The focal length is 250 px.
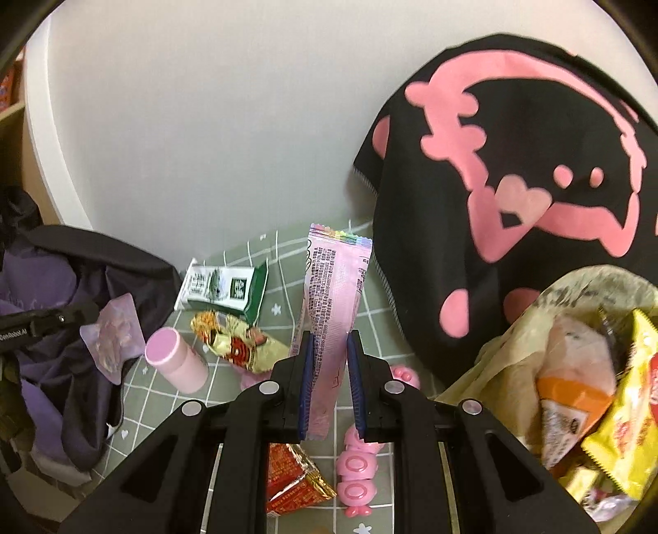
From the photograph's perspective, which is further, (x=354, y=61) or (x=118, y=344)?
(x=118, y=344)

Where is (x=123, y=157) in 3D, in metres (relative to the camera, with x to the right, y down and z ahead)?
(-0.306, -0.178, 0.257)

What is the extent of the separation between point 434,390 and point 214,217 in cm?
34.3

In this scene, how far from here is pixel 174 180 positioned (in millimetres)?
288

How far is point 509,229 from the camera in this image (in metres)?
0.18

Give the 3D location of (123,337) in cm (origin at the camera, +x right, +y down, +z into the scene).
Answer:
(-30.2, 9.1, 27.9)

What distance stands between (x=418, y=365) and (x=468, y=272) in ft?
0.33

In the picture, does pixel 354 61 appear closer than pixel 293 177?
Yes

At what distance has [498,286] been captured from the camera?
9.18 inches

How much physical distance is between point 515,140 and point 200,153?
34.9 cm

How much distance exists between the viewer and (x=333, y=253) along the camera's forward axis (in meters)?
0.10

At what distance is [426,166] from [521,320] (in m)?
0.14

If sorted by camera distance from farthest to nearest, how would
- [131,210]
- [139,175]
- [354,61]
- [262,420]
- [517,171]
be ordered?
[131,210] > [139,175] > [354,61] > [517,171] > [262,420]

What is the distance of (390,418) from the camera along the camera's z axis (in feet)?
0.22

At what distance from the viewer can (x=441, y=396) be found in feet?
0.55

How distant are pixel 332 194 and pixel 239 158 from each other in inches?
4.88

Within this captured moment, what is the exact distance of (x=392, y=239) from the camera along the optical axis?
0.681 feet

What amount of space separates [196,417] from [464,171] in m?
0.26

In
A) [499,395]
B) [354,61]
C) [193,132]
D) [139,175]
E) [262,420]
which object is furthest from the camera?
[139,175]

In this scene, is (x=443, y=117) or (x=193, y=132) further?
(x=193, y=132)

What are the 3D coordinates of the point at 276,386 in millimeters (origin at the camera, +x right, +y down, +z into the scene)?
(-17, 36, 76)

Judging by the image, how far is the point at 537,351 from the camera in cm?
10.6

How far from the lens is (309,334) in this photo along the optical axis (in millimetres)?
115
